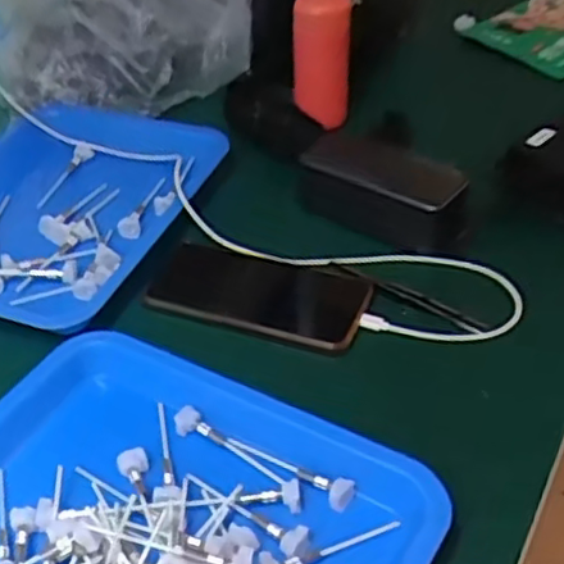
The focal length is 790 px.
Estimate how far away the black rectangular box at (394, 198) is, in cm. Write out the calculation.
Edges: (299, 158), (465, 225)
Physical size ≈ 14.1 cm
Size in the image = √((465 - 299)² + (225 - 158)²) = 179 px
Distance from the camera = focal length × physical size / size in the image = 790 × 14.1 / 179 = 62.2 cm
